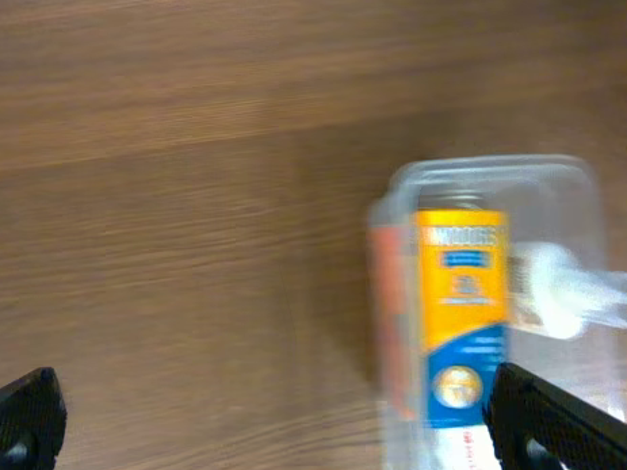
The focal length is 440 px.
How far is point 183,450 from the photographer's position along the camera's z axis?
338 mm

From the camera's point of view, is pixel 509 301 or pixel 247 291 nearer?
pixel 509 301

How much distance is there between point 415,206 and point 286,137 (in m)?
0.133

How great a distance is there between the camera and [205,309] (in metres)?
0.348

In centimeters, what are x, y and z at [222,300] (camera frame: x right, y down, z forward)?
(-7.4, 5.2, 35.1)

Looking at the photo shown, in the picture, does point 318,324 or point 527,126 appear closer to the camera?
point 318,324

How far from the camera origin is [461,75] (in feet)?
1.311

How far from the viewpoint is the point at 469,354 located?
29.1cm

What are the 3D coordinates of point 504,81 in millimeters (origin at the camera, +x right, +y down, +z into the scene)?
(171, -137, 406)

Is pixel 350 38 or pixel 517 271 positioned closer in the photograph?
pixel 517 271

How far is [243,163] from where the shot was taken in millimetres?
361

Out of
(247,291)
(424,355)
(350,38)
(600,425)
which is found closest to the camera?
(600,425)

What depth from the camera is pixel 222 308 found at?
1.149 ft

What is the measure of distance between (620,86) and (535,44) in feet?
0.298

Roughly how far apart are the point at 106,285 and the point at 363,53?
0.952 ft

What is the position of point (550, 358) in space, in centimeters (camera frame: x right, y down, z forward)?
(20.5, 10.7, 39.7)

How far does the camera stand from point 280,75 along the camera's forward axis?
1.218 feet

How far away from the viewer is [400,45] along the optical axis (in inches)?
15.42

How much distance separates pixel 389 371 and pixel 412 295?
91mm

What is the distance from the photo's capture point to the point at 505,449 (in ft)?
0.302

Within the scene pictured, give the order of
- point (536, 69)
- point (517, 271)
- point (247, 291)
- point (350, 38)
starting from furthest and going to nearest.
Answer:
1. point (536, 69)
2. point (350, 38)
3. point (247, 291)
4. point (517, 271)

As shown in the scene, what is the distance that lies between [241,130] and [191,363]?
0.193 metres

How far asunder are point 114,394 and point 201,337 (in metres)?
0.079
